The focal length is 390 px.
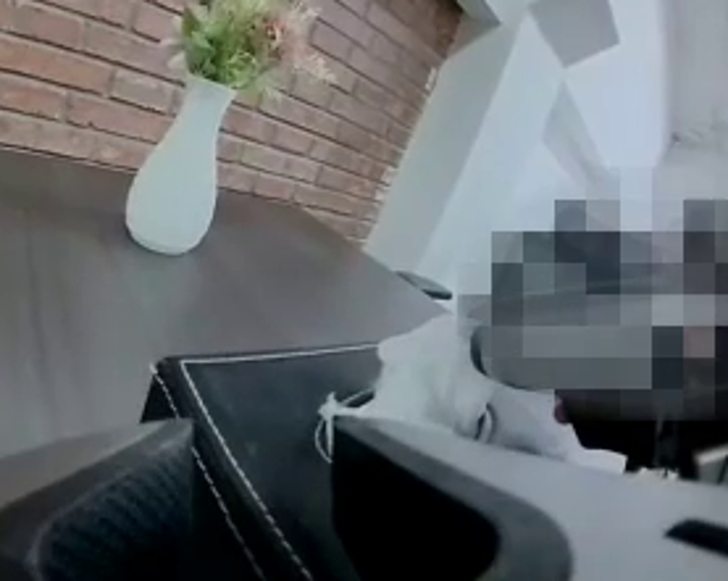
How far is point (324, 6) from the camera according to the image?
707mm

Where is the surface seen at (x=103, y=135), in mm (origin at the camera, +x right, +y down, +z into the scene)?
(-433, -260, 541)

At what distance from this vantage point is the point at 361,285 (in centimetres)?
63.3

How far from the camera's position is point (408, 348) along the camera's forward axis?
0.18 metres

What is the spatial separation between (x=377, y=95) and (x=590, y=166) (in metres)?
1.88

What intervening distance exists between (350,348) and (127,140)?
61.3cm

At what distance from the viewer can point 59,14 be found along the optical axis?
0.39 meters

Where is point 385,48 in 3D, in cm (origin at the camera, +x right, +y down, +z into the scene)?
(7.5, -58.9, 88.4)

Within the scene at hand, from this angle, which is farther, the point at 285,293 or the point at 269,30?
the point at 285,293

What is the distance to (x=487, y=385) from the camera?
176mm

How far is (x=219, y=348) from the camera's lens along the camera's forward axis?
0.32 metres

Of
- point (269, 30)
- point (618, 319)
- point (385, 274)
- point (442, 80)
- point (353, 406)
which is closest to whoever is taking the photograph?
point (618, 319)

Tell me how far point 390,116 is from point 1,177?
3.015ft

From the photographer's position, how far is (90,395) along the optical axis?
20.7 cm

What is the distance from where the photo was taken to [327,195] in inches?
39.63

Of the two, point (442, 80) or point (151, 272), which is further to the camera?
point (442, 80)

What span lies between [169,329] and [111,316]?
0.163 feet

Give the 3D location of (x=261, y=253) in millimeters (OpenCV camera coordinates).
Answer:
(-147, -52, 558)

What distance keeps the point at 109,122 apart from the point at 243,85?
0.35m

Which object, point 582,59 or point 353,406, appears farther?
point 582,59

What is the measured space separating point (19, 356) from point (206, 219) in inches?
10.95

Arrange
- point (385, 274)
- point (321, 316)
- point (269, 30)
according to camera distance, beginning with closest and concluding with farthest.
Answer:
point (269, 30) < point (321, 316) < point (385, 274)

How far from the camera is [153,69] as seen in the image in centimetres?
54.3
